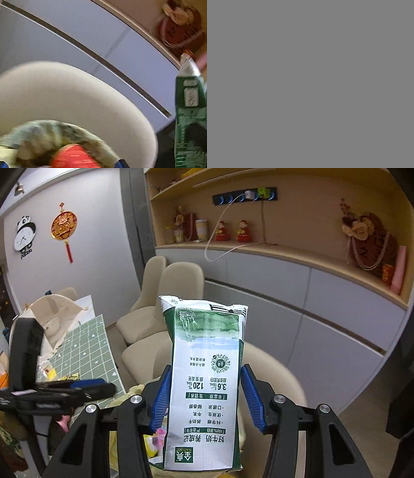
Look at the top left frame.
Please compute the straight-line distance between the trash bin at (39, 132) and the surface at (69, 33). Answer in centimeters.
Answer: ~54.3 centimetres.
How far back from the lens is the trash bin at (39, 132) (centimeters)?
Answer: ~25.6 centimetres.
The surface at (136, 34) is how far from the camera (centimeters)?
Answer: ~68.7 centimetres.
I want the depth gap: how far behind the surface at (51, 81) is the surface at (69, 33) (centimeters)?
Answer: ~44.5 centimetres.
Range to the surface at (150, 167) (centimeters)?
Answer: ~35.7 centimetres.
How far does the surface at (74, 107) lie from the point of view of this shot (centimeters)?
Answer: ~29.4 centimetres.
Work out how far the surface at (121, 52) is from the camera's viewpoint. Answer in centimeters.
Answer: ~72.9 centimetres.
